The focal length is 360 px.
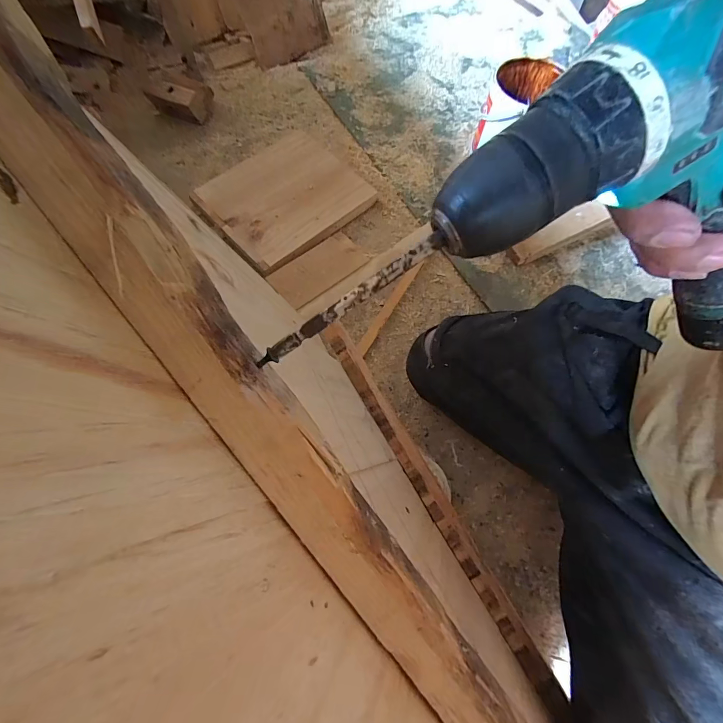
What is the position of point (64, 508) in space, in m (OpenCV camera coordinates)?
(-0.060, 0.030, 0.073)

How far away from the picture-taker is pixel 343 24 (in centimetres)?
119.0

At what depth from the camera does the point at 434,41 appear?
1.141m

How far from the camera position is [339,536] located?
0.146 metres

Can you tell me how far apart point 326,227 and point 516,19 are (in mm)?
1089

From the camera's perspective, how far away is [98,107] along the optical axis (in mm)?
987

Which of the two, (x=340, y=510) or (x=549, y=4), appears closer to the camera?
(x=340, y=510)

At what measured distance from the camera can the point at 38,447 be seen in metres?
0.076

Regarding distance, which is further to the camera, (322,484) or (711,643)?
(711,643)

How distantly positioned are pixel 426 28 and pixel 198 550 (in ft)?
5.190

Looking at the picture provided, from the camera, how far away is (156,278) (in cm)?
12.2

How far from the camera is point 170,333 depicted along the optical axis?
125 millimetres

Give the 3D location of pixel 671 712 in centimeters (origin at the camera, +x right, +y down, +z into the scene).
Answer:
(28.4, 32.1, 33.2)

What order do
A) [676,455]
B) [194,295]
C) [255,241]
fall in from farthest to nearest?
[255,241] → [676,455] → [194,295]

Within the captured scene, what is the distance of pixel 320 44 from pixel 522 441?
1336 millimetres

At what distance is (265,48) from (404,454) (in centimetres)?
132.9

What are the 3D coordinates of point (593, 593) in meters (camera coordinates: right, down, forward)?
(0.267, 0.267, 0.417)

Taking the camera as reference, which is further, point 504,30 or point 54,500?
point 504,30

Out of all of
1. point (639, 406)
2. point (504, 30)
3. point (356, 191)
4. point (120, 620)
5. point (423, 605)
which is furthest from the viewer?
point (504, 30)

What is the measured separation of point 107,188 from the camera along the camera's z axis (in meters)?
0.118

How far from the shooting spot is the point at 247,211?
819mm

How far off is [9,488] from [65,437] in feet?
0.055

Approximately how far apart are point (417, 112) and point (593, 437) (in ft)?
3.287
